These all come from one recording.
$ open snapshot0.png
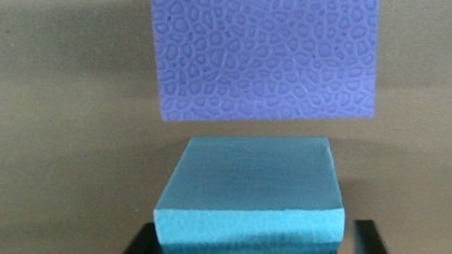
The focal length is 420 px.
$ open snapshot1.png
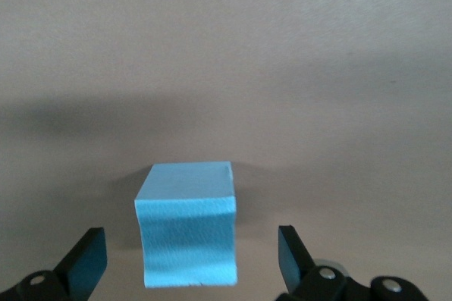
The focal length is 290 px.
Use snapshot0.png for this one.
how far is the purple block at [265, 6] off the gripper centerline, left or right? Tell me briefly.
Should be 0.4 cm to the right.

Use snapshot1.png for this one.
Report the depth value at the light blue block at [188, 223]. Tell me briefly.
Close to 15.5 cm.

